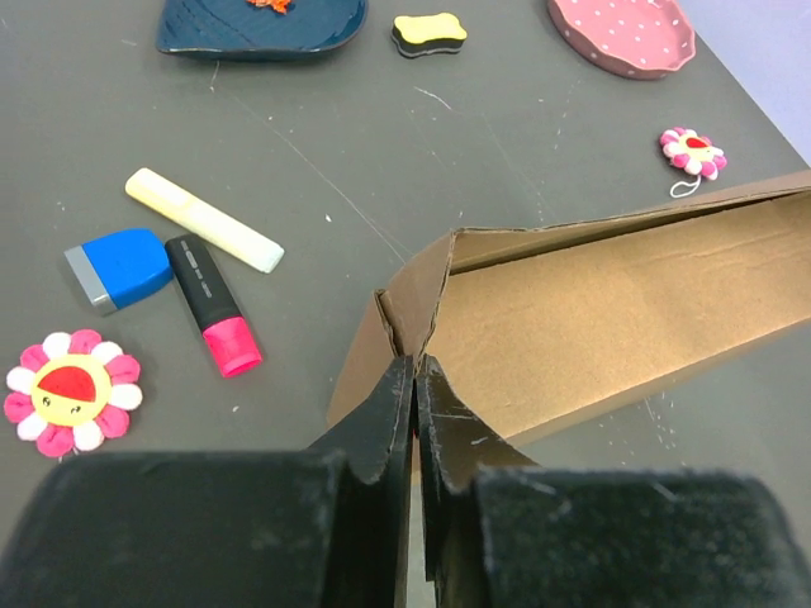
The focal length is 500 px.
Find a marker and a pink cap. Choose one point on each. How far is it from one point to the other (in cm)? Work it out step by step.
Marker: at (216, 310), depth ≈ 31.7 cm
Pink cap: at (229, 338), depth ≈ 31.2 cm
Offset in the image plane ≈ 2.1 cm
Depth offset = 31.7 − 31.2 = 0.5 cm
Distance = √(offset in the image plane² + depth offset²) = √(2.1² + 0.5²) = 2.2 cm
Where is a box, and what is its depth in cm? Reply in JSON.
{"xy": [553, 326], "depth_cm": 17.8}
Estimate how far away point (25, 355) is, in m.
0.277
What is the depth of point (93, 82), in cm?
38.4
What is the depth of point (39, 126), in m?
0.357
